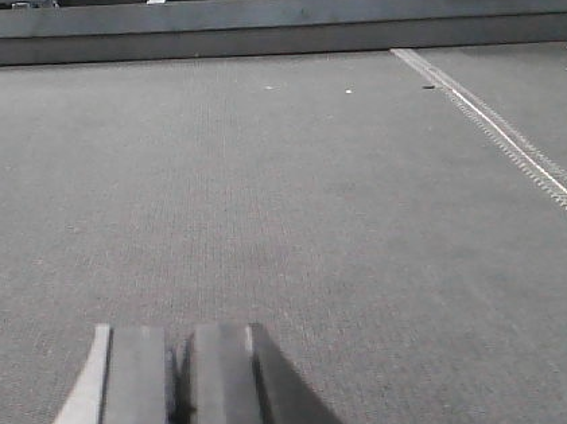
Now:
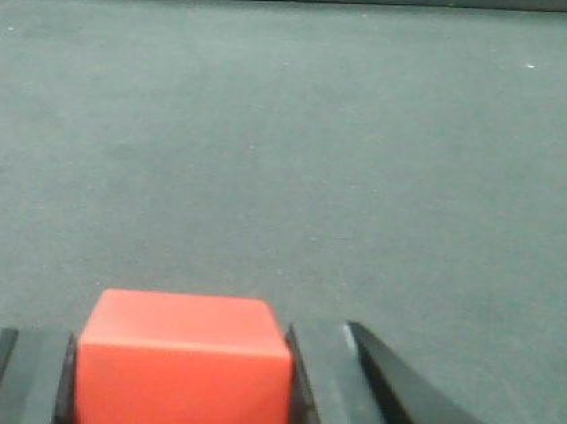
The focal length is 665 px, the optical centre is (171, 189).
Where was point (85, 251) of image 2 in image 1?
out of view
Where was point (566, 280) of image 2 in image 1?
[325, 224]
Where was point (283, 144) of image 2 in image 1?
[42, 163]
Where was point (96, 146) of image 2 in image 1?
out of view
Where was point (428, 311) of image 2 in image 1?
[200, 268]
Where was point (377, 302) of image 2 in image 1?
[147, 269]
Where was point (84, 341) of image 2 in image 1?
out of view
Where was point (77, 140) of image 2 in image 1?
out of view
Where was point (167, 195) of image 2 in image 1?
out of view
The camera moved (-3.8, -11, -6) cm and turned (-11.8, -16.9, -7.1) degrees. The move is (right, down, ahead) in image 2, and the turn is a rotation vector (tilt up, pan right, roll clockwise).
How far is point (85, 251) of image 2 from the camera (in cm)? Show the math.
Match in image 1: out of view, so can't triangulate
Estimated depth: about 55.5 cm
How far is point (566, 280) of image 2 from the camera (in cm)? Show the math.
Match in image 1: (325, 224)
Lens distortion: small
Without the rotation = (325, 224) rotated by (11.8, 16.9, 7.1) degrees = (559, 116)
Shift in y = 116 - 280 = -164 px
Pixels from centre = 116 - 189 = -73 px
Depth = (focal length * move down - pixels from centre * move ahead) / shift = (665 * (-11) - (-73) * (-6)) / (-164) = (-7315 - 438) / (-164) = -7753 / (-164) = 47.3 cm
